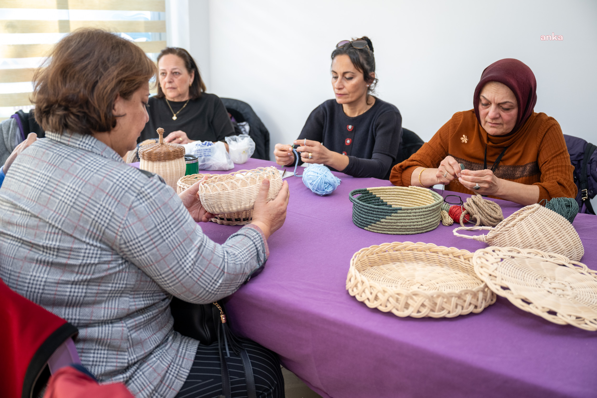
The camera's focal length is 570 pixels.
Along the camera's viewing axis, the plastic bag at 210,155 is 229 cm out.
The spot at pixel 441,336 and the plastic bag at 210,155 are 137 cm apart.
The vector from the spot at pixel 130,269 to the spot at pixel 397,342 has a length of 59 cm.
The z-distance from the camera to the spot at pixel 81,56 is 122 cm.
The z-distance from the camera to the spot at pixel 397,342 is 117 cm.
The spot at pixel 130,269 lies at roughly 124 cm from the camera.
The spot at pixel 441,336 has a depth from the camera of 117 cm.
